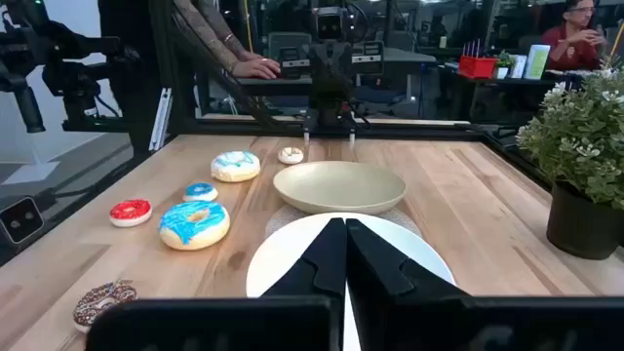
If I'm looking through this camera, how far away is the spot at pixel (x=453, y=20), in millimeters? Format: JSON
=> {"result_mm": 3163}
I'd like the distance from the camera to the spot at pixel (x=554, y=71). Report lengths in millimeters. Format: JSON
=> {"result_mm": 2420}
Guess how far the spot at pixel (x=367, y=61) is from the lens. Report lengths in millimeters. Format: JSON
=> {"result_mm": 553}
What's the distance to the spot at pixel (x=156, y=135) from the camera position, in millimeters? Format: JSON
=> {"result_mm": 689}
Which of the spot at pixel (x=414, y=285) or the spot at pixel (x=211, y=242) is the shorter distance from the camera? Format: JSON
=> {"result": "spot at pixel (x=414, y=285)"}
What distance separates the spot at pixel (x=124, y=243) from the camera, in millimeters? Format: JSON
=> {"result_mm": 382}
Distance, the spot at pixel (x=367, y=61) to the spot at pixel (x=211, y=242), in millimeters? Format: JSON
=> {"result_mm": 392}
